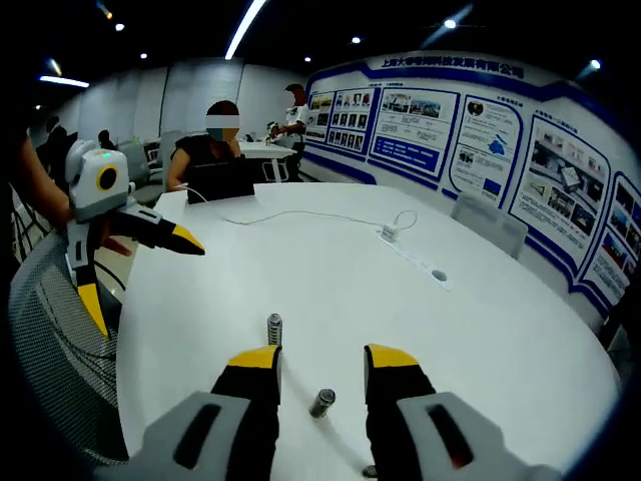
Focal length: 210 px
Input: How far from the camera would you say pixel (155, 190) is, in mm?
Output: Pixel (155, 190) sits 1570 millimeters from the camera.
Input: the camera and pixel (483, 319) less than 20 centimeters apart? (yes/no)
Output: No.
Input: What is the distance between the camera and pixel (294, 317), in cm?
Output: Measured from the camera, pixel (294, 317) is 27 centimeters away.
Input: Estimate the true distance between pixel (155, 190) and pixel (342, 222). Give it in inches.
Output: Straight-line distance, pixel (155, 190) to pixel (342, 222): 82 inches.
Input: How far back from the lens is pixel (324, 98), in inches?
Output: The distance from the camera to pixel (324, 98) is 133 inches.
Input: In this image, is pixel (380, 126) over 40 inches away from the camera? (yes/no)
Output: Yes.
